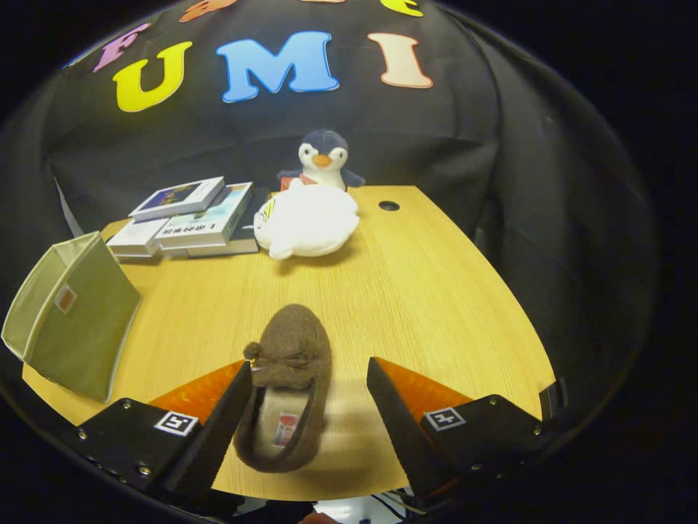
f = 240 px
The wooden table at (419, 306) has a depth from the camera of 33.9cm.
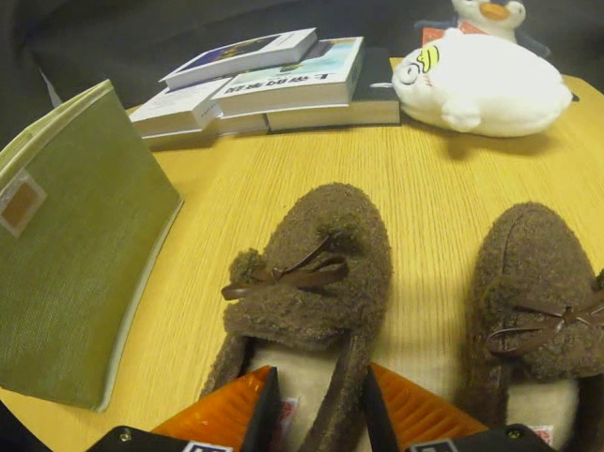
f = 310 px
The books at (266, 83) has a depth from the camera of 32.9cm.
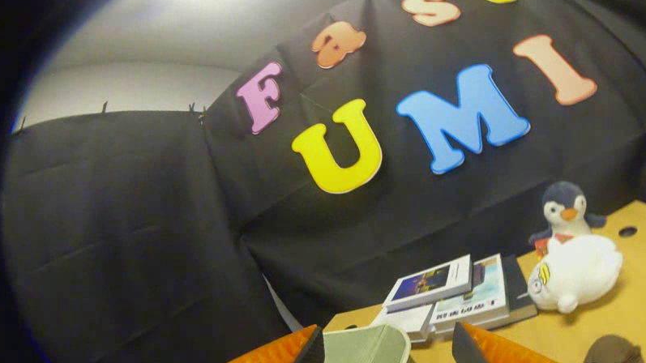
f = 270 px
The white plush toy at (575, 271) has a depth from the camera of 27.0cm.
